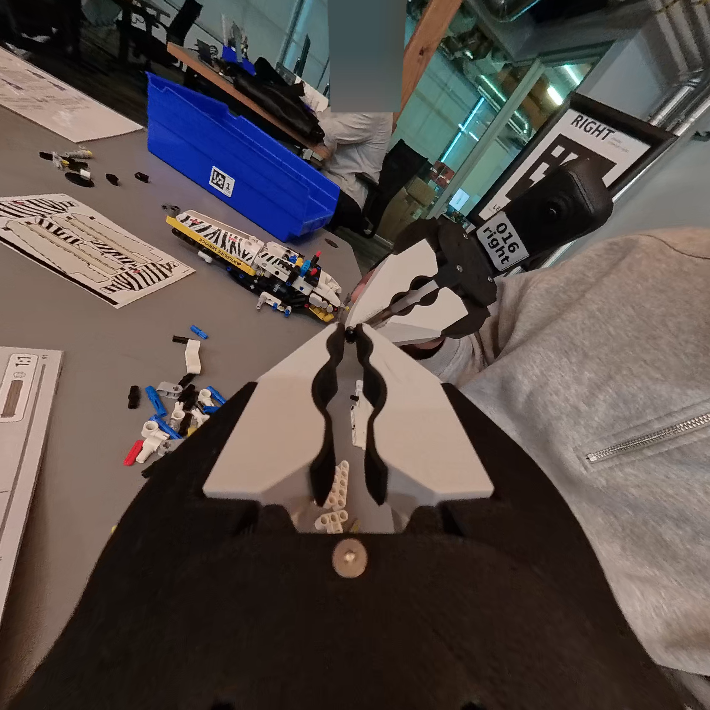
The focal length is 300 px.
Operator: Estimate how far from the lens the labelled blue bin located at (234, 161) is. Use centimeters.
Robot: approximately 46.6 centimeters
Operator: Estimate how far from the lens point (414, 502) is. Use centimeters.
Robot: approximately 6.8 centimeters
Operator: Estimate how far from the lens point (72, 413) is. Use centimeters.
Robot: approximately 17.3 centimeters
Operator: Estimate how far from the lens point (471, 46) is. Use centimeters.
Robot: approximately 445.0 centimeters
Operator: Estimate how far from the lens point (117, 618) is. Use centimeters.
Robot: approximately 4.6 centimeters
